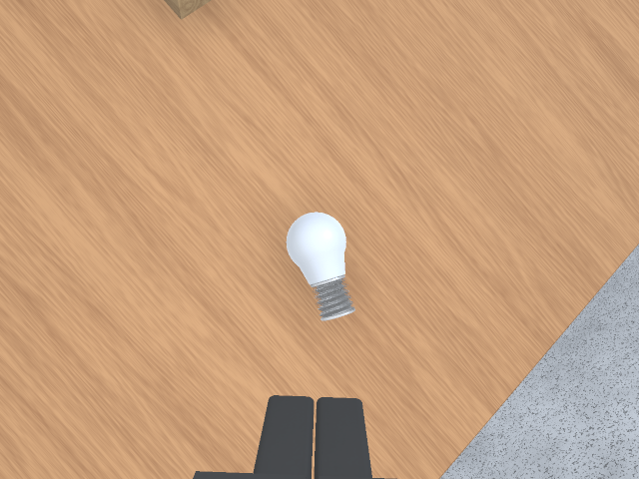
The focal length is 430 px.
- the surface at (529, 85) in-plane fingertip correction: right by 18.5 centimeters, up by 12.1 centimeters
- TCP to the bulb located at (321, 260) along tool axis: 16.2 centimeters
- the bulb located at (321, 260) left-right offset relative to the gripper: right by 0.1 centimeters
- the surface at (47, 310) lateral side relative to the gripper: left
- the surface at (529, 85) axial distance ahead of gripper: 29.8 centimeters
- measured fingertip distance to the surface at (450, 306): 23.5 centimeters
